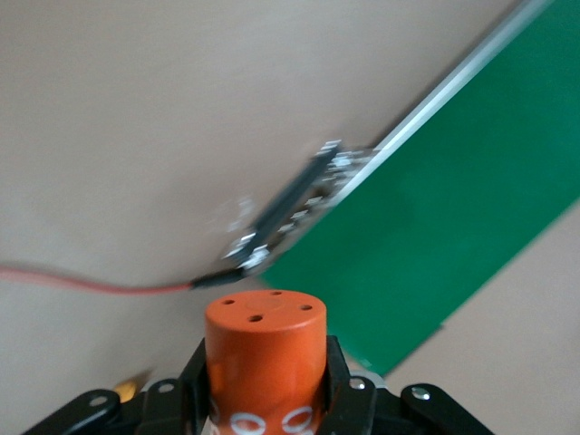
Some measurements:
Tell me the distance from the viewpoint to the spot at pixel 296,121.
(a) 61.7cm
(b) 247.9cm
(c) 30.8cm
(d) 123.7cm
c
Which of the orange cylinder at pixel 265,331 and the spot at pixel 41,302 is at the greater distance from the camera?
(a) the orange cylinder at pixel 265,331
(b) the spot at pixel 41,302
b
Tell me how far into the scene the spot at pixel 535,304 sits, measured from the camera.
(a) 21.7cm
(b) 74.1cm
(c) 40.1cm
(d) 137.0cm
c
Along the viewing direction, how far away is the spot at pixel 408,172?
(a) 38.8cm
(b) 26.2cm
b
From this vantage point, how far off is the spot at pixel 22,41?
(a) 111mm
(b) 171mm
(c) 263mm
c
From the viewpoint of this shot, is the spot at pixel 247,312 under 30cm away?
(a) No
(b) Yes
b
